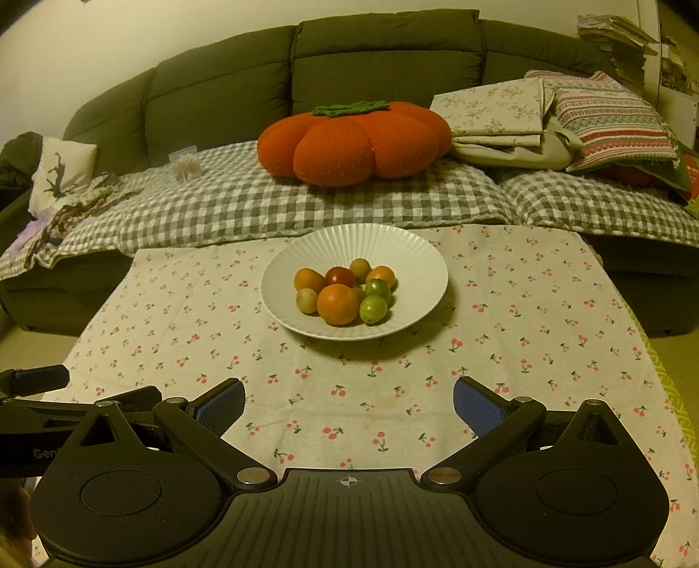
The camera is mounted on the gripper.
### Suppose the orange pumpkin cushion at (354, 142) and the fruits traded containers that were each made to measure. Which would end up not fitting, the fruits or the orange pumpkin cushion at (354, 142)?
the orange pumpkin cushion

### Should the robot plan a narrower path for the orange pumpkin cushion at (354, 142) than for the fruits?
no

